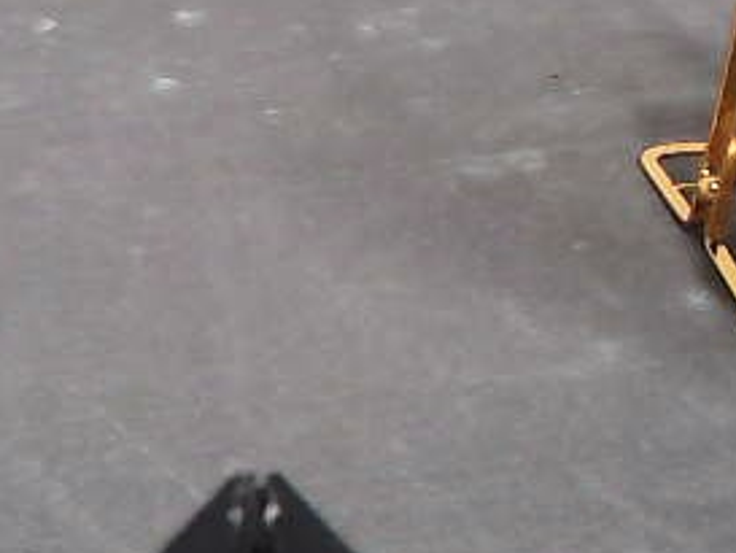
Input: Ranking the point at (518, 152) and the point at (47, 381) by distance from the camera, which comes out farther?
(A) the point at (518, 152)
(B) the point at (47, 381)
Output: (A)
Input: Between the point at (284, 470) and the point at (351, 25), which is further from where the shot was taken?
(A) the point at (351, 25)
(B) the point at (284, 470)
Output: (A)
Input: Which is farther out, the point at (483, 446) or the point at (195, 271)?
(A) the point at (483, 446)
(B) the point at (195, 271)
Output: (B)
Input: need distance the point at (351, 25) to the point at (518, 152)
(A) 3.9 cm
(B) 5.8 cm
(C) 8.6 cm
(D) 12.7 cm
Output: (D)
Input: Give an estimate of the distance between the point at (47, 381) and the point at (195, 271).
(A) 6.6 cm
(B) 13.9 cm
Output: (A)
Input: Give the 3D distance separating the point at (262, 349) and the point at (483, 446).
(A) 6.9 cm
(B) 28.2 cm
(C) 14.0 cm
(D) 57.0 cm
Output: (A)
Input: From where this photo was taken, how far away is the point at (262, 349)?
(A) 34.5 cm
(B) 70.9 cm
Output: (A)
